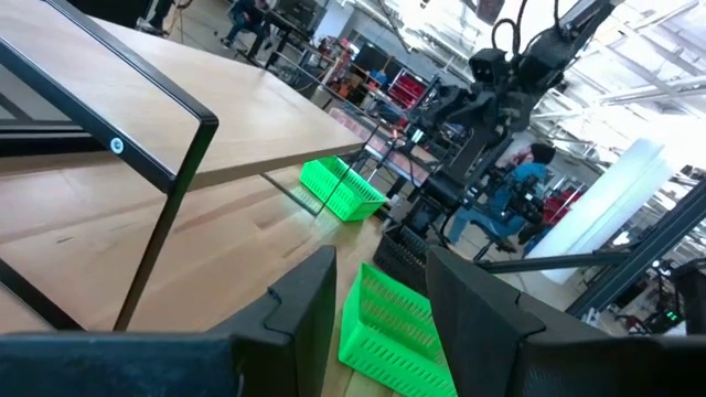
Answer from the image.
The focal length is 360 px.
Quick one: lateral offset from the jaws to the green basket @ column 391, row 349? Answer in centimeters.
2 to the right

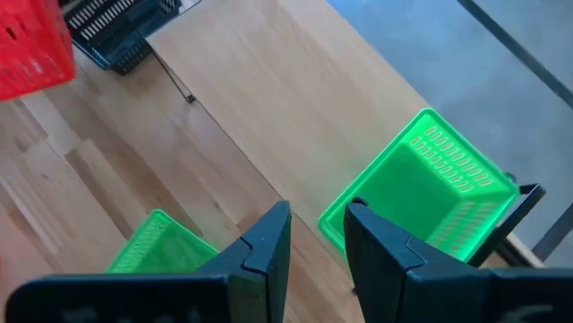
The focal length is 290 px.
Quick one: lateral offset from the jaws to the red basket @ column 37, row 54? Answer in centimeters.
16 to the left

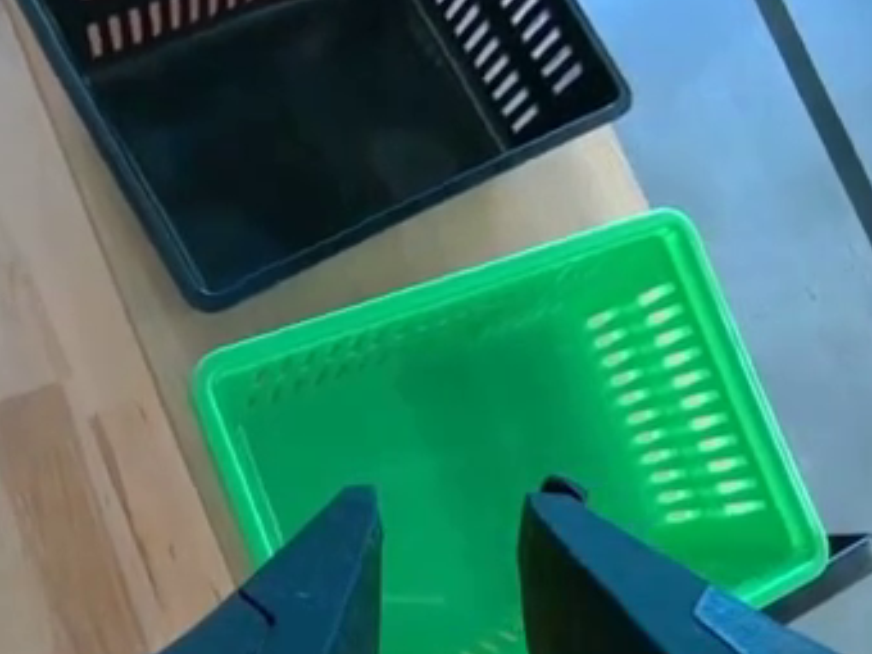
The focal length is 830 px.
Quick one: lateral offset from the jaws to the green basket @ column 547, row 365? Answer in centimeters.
5 to the right

